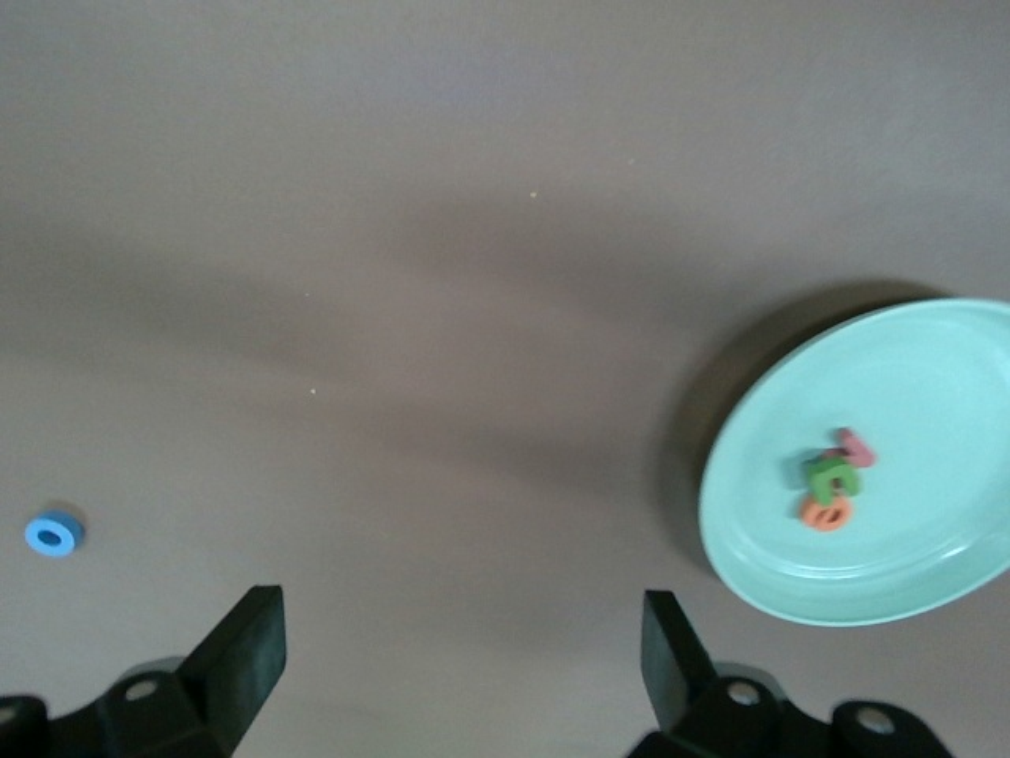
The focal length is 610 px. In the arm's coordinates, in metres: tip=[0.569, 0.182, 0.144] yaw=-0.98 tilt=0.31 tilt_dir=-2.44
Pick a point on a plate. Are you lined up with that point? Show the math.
Plate: at (931, 537)
Going straight down, the gripper lands at: (471, 375)
Offset right in the picture ≈ 0.261 m
Offset up in the picture ≈ -0.108 m
Picture right, in the arm's axes = (cos(yaw), sin(yaw)) = (cos(-0.98), sin(-0.98)) = (0.557, -0.830)
Picture up, in the arm's axes = (-sin(yaw), cos(yaw)) = (0.830, 0.557)
Move = offset right × picture right + offset up × picture up = 0.261 × (0.557, -0.830) + (-0.108) × (0.830, 0.557) = (0.056, -0.277) m
Target = tip + move = (0.569, 0.182) + (0.056, -0.277) = (0.625, -0.095) m
Length of the move = √(0.056² + (-0.277)²) = 0.283 m
Lined up (within 0.02 m)? 0.283 ≥ 0.02, so no
